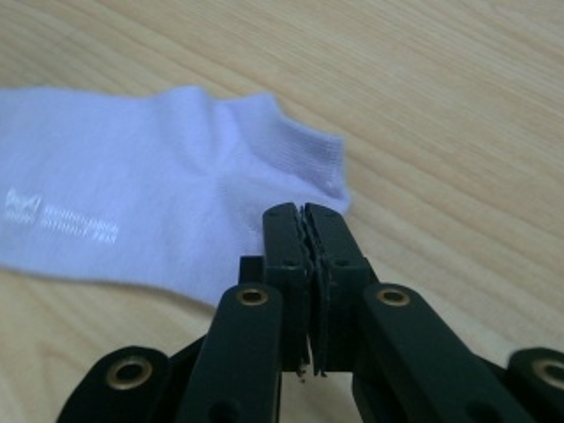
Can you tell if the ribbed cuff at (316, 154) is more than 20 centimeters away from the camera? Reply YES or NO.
NO
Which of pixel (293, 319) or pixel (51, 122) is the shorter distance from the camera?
pixel (293, 319)
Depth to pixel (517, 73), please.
16.2 centimeters
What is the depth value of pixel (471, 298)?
11.8 centimeters
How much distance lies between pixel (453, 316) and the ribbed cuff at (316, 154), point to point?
6.4 centimeters
